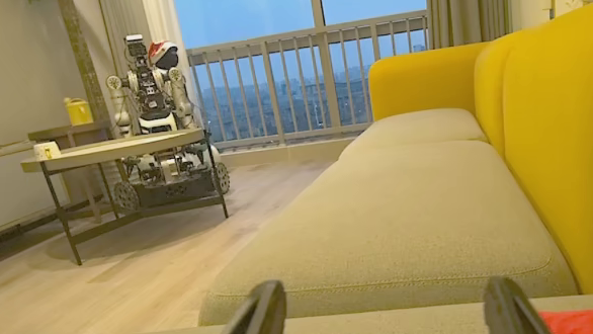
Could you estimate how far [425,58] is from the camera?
2.38 meters

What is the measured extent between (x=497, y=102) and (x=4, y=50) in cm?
259.6

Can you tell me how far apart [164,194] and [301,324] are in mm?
2286

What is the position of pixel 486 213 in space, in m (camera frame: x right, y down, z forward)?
(0.310, 0.074, 0.774)

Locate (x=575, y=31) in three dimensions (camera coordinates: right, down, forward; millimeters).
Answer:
(377, -185, 638)

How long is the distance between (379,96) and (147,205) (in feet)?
4.27

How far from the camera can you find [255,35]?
3541mm

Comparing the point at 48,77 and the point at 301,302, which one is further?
the point at 48,77

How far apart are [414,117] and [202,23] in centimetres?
209.4

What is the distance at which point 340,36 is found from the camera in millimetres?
3339

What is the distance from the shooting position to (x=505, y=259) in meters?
0.63

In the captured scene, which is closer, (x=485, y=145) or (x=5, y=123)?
(x=485, y=145)

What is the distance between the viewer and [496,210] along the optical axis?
77.6cm

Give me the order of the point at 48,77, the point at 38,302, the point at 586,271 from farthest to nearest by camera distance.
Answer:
the point at 48,77 > the point at 38,302 > the point at 586,271

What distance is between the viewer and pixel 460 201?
846mm

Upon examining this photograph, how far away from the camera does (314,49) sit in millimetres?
3399

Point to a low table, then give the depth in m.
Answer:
(123, 150), 2.015 m

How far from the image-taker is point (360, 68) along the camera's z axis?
10.954ft
